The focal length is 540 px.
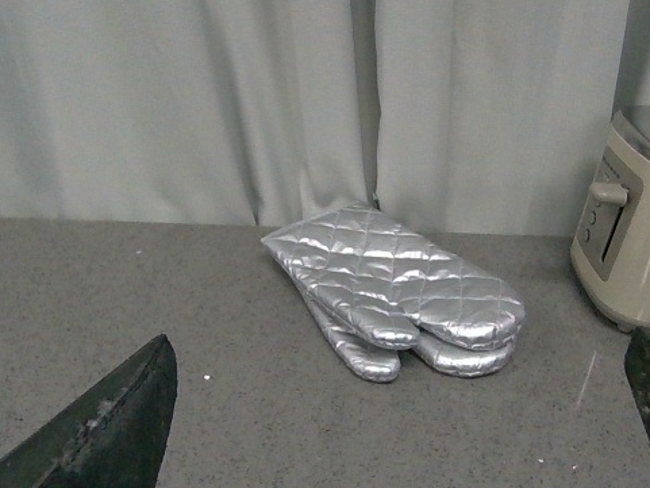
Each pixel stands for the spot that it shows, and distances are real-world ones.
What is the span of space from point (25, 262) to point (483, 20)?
57.2 cm

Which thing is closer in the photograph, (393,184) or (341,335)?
(341,335)

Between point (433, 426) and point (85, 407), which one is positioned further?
point (433, 426)

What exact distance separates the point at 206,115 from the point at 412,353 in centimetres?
34.9

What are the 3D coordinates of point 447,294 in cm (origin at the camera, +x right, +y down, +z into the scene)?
(11.8, 4.8, 51.4)

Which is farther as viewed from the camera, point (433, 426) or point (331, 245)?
point (331, 245)

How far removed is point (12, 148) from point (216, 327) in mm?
358

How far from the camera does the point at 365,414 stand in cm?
44.2

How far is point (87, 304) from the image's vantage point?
56.3 centimetres

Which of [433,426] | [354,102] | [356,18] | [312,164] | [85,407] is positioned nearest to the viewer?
[85,407]

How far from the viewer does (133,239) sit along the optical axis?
67.4 cm

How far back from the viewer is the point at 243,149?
25.83 inches

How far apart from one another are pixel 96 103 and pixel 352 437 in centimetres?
46.9

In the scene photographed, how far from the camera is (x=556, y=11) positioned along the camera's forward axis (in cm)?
53.1

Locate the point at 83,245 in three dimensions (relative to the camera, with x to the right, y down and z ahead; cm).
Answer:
(-29.3, 0.2, 66.3)

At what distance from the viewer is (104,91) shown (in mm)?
618

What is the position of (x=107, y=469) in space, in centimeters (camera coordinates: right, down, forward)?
(-3.0, 3.1, 7.5)

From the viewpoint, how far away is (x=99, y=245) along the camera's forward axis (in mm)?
663

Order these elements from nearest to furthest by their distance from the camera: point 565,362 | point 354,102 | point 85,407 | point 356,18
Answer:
point 85,407 < point 565,362 < point 356,18 < point 354,102

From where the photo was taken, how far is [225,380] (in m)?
0.475

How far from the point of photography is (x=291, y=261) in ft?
1.868

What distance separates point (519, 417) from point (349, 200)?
1.080ft

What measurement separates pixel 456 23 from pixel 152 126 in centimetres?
36.0
